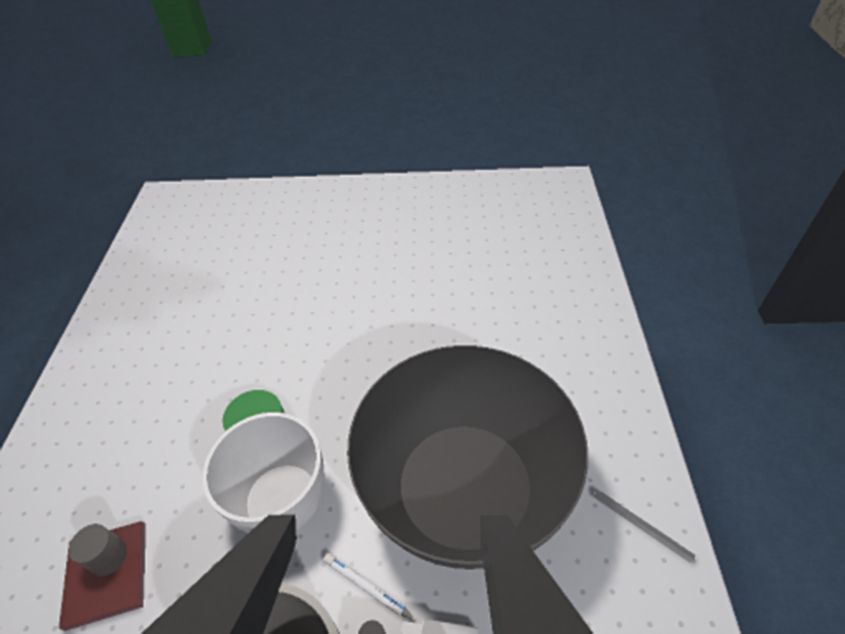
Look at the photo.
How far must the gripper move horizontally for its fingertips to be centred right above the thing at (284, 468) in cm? 19.5
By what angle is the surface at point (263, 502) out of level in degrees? 0
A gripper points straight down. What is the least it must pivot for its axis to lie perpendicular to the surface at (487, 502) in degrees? 0
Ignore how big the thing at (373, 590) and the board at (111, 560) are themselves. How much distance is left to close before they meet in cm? 14.0
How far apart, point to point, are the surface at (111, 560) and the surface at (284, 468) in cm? 14.5
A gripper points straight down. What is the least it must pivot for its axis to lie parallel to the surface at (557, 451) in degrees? 25
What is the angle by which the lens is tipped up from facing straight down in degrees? 41
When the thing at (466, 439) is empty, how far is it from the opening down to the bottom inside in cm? 7.8
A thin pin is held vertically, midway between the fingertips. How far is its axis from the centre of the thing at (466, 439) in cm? 15.9
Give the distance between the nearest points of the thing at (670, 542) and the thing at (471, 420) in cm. 4.2
